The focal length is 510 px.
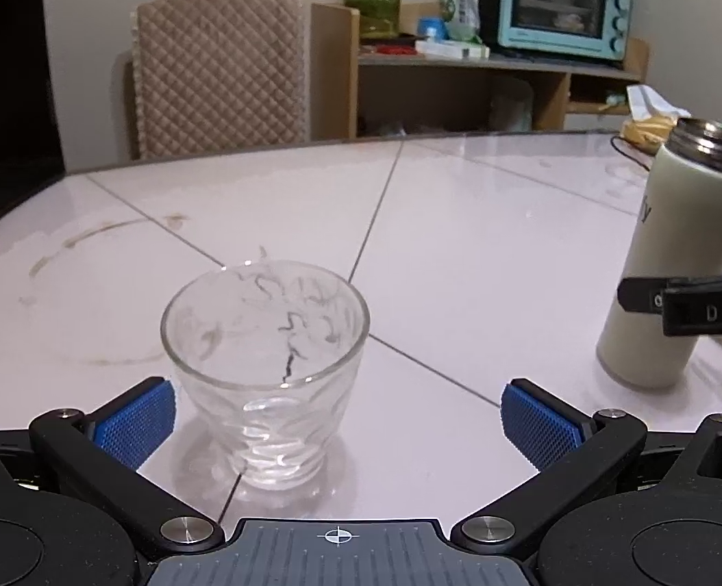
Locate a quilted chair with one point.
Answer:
(219,74)

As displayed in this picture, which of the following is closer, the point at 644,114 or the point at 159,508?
the point at 159,508

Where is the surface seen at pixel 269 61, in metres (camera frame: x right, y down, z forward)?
(-0.218, -0.555, 1.135)

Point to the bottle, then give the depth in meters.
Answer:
[674,258], 0.246 meters

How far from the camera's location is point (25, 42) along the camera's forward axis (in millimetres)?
2008

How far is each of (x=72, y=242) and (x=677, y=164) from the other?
47.0 cm

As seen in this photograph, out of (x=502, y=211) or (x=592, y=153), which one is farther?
(x=592, y=153)

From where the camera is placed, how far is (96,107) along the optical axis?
117.7 centimetres

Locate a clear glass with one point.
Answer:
(264,379)

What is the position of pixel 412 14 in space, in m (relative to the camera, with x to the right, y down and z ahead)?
(0.154, -0.777, 1.285)

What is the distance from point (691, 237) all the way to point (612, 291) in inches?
6.21

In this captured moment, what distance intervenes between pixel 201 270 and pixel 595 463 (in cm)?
35.3

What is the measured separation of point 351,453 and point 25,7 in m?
2.823

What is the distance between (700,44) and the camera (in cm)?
98.0

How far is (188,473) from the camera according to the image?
0.237 meters

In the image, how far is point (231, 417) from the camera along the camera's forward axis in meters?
0.185

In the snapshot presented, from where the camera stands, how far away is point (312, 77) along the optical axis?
1.271 m

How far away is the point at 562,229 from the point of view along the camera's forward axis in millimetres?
477

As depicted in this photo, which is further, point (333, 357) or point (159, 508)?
point (333, 357)

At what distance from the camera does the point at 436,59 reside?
102.5 cm
